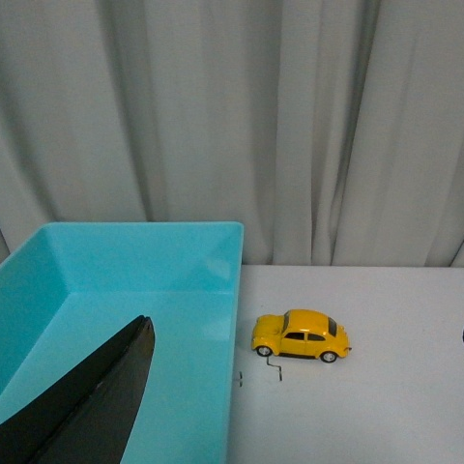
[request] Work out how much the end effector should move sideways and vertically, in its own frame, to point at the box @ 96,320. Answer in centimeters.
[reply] 21.5 cm to the left and 24.7 cm down
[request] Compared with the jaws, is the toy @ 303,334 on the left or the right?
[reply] right
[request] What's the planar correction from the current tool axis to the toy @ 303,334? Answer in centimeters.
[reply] 2.7 cm to the right and 21.3 cm down
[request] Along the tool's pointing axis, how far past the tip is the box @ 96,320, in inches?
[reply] approx. 10.7 in
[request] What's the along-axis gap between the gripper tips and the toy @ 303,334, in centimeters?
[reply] approx. 21.4 cm
